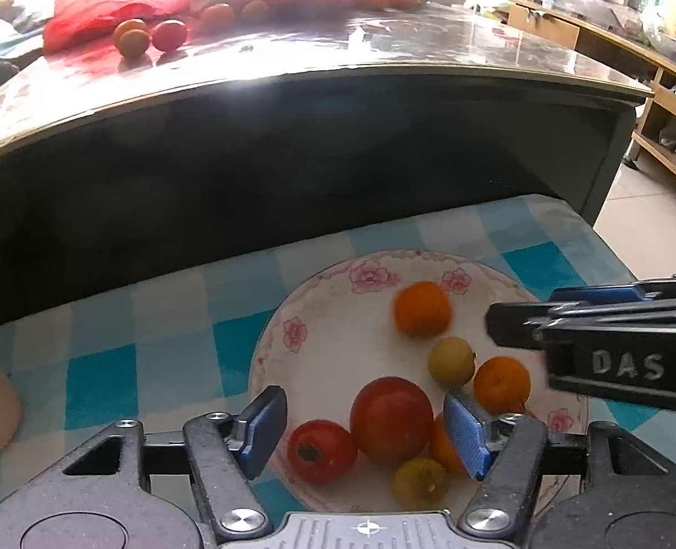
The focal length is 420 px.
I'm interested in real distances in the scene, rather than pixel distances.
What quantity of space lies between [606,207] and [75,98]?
1.098 meters

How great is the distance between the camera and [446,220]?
12.88 inches

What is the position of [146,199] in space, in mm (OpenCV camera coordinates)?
(-122, -49, 243)

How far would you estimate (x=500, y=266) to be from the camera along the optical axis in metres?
0.302

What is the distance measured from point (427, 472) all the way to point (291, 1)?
41.5 cm

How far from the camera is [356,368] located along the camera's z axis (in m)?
0.235

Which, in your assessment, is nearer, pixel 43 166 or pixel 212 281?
pixel 43 166

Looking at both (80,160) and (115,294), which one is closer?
(80,160)

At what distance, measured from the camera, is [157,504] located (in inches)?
2.39

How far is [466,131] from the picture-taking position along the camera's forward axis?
0.929ft

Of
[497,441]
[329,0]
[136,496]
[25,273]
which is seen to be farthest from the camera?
[329,0]

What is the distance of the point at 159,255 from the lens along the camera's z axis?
27.8 centimetres

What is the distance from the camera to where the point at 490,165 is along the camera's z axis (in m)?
0.315

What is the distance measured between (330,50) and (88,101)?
155 mm

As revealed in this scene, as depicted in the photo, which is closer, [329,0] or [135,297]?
[135,297]

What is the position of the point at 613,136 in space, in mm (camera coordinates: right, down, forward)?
(265, -141, 327)

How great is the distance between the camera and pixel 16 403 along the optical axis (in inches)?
8.05

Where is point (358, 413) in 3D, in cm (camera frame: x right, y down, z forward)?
(0.9, 6.3, 18.3)

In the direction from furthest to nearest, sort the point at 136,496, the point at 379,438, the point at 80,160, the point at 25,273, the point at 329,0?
the point at 329,0 → the point at 25,273 → the point at 80,160 → the point at 379,438 → the point at 136,496

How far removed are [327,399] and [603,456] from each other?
0.166 meters

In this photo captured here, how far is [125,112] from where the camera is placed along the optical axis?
0.193 m

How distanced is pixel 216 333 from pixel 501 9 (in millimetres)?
1978

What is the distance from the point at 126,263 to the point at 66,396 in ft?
0.335
